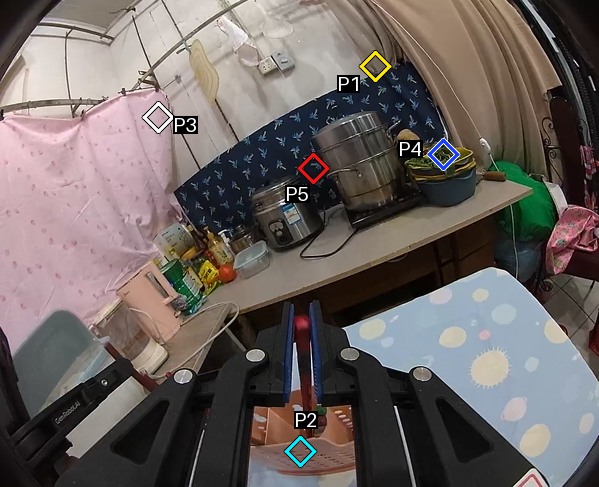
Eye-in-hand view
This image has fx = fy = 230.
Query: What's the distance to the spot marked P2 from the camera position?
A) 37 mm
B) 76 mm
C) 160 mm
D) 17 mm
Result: C
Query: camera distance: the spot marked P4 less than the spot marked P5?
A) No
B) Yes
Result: B
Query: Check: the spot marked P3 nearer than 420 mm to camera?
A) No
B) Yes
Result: A
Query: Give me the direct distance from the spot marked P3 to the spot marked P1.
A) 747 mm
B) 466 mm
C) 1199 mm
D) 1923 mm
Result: C
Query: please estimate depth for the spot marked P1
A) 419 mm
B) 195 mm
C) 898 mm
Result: C
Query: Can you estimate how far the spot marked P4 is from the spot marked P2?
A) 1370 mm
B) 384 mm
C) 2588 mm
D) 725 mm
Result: D
